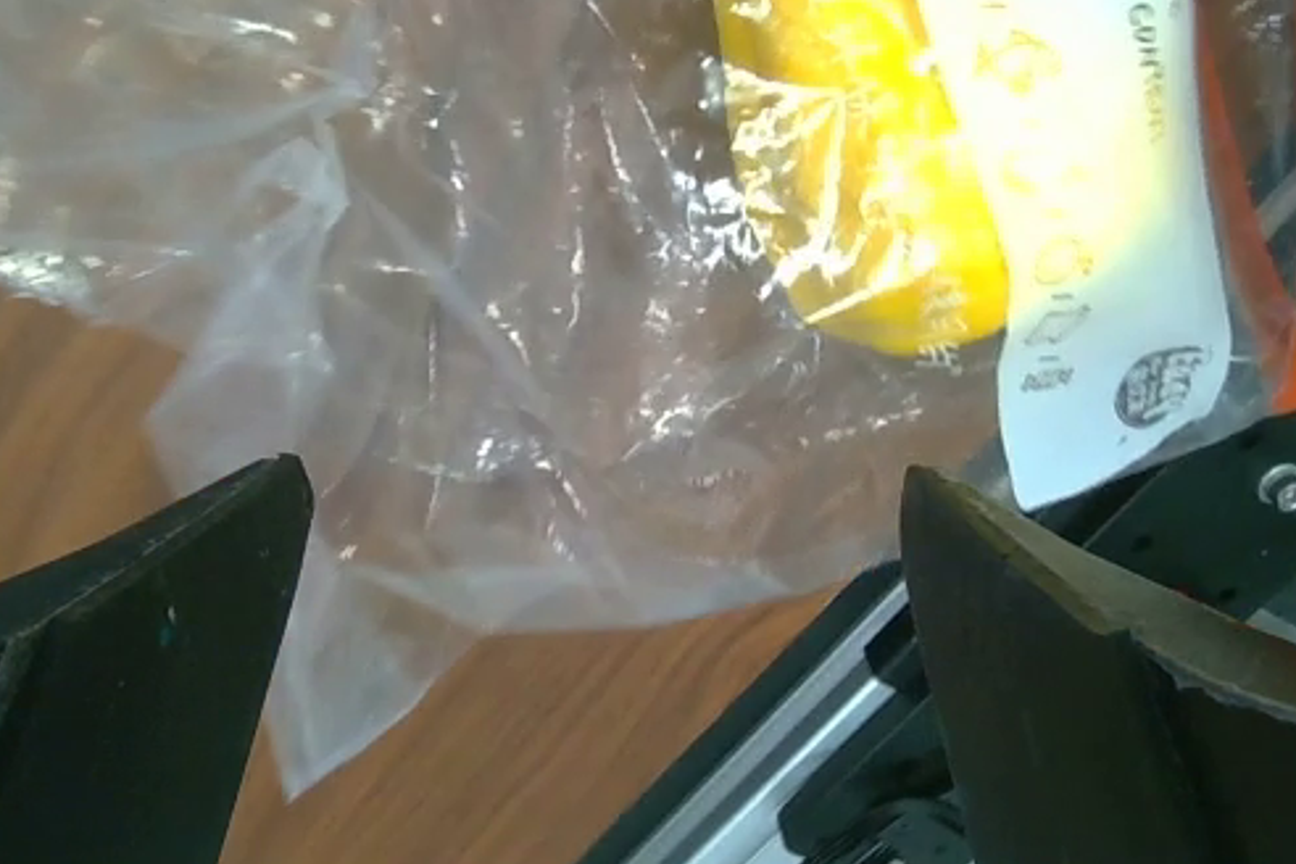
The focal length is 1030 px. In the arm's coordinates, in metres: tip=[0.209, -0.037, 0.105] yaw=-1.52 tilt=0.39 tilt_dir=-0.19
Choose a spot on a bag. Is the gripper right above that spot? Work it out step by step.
Bag: at (630, 117)
Going straight down, the gripper lands at: (577, 254)
Offset right in the image ≈ 0.012 m
Offset up in the image ≈ 0.030 m
Image right, in the arm's axes = (cos(yaw), sin(yaw)) = (cos(-1.52), sin(-1.52)) = (0.051, -0.999)
Image up, in the arm's axes = (-sin(yaw), cos(yaw)) = (0.999, 0.051)
Move = offset right × image right + offset up × image up = 0.012 × (0.051, -0.999) + 0.030 × (0.999, 0.051) = (0.031, -0.010) m
Goal = tip + move = (0.209, -0.037) + (0.031, -0.010) = (0.240, -0.047) m
Length of the move = √(0.031² + (-0.010)²) = 0.033 m
Lined up (within 0.02 m)? 0.033 ≥ 0.02, so no
